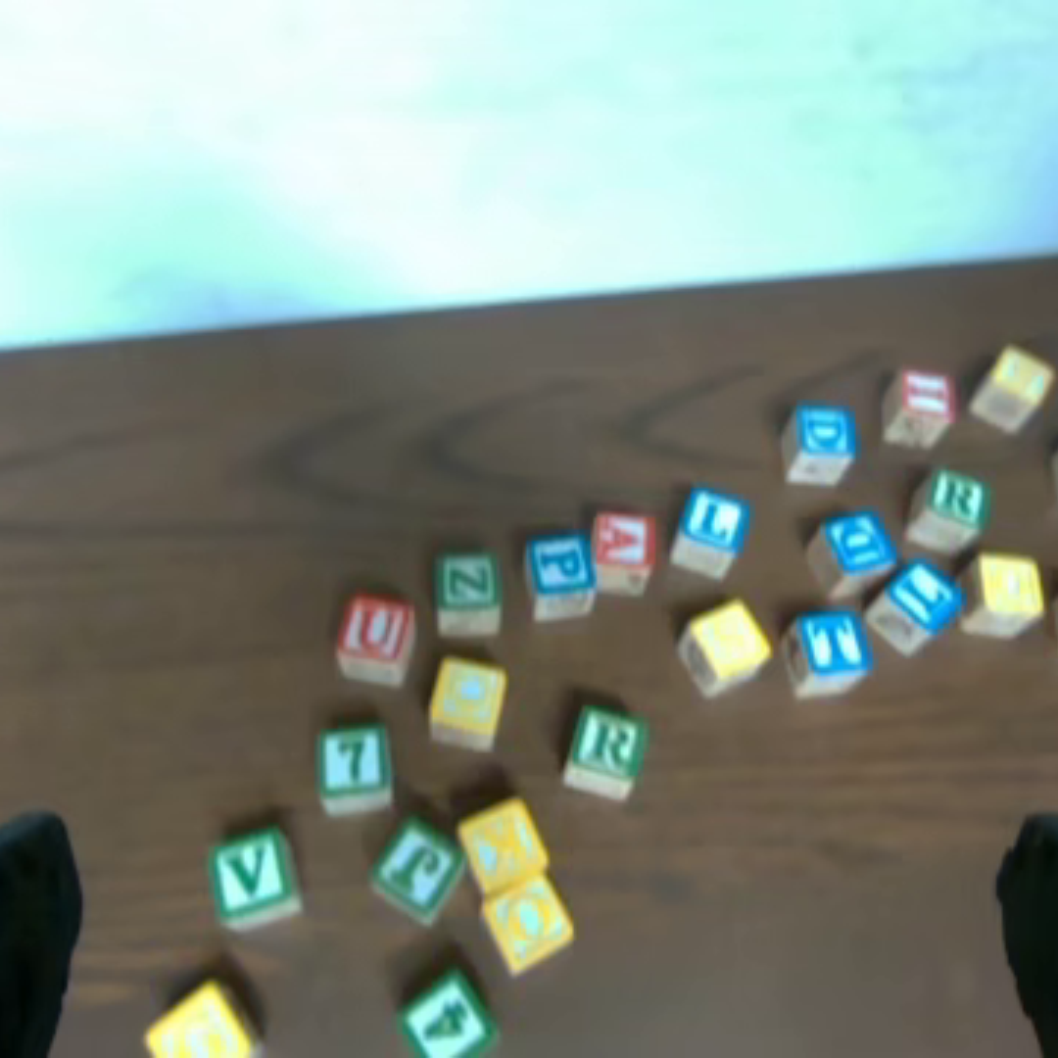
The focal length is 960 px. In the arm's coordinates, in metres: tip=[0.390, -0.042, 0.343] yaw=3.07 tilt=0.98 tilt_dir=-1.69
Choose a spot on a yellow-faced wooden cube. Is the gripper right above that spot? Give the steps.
Yellow-faced wooden cube: pixel (471, 686)
Where the gripper would land: (462, 1025)
Offset right in the image ≈ -0.002 m
Offset up in the image ≈ 0.139 m
Image right, in the arm's axes = (cos(yaw), sin(yaw)) = (cos(3.07), sin(3.07)) = (-0.997, 0.072)
Image up, in the arm's axes = (-sin(yaw), cos(yaw)) = (-0.072, -0.997)
Move = offset right * image right + offset up * image up = -0.002 * (-0.997, 0.072) + 0.139 * (-0.072, -0.997) = (-0.008, -0.139) m
Target = tip + move = (0.390, -0.042) + (-0.008, -0.139) = (0.382, -0.181) m
Length of the move = sqrt((-0.008)^2 + (-0.139)^2) = 0.139 m
Lined up (within 0.02 m)? 0.139 >= 0.02, so no
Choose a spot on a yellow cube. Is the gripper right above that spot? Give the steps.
Yellow cube: pixel (504, 841)
Where the gripper would land: (462, 1025)
Offset right in the image ≈ 0.014 m
Offset up in the image ≈ 0.070 m
Image right, in the arm's axes = (cos(yaw), sin(yaw)) = (cos(3.07), sin(3.07)) = (-0.997, 0.072)
Image up, in the arm's axes = (-sin(yaw), cos(yaw)) = (-0.072, -0.997)
Move = offset right * image right + offset up * image up = 0.014 * (-0.997, 0.072) + 0.070 * (-0.072, -0.997) = (-0.019, -0.069) m
Target = tip + move = (0.390, -0.042) + (-0.019, -0.069) = (0.371, -0.111) m
Length of the move = sqrt((-0.019)^2 + (-0.069)^2) = 0.072 m
Lined up (within 0.02 m)? 0.072 >= 0.02, so no
